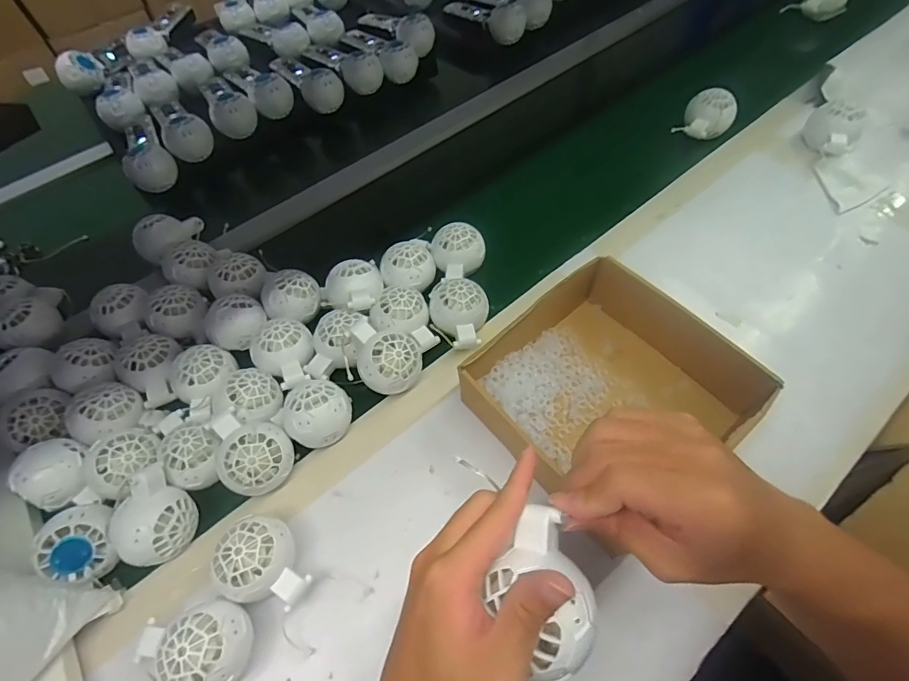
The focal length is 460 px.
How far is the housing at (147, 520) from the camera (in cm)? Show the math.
Endpoints: (117, 555), (187, 492)
Actual size: about 8.1 cm
Size in the image = sqrt((187 - 117)^2 + (555 - 492)^2) = 94 px
Distance = focal length * actual size / size in the image = 460 * 8.1 / 94 = 39.6 cm
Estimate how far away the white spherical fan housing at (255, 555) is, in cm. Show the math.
Endpoints: (212, 576), (310, 576)
Actual size: about 8.1 cm
Size in the image = 310 - 212 = 98 px
Distance = focal length * actual size / size in the image = 460 * 8.1 / 98 = 38.0 cm
